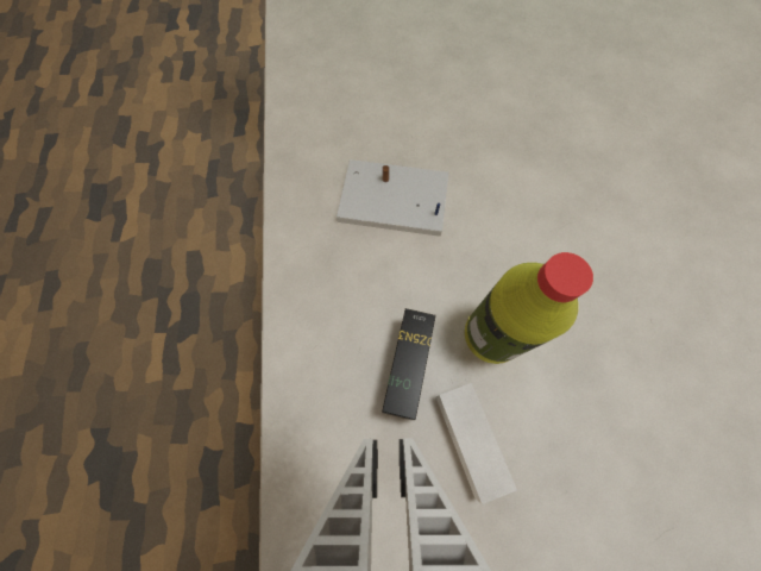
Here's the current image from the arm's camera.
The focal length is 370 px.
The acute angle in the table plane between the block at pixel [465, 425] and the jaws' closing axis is 71 deg.
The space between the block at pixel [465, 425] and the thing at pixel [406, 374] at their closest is 1.9 cm.
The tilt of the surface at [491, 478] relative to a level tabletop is 0 deg.
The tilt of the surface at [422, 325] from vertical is 90 deg.
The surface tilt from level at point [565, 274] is 0 deg.
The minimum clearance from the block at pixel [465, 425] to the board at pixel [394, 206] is 17.0 cm.
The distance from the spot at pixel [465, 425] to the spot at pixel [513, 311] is 13.0 cm.
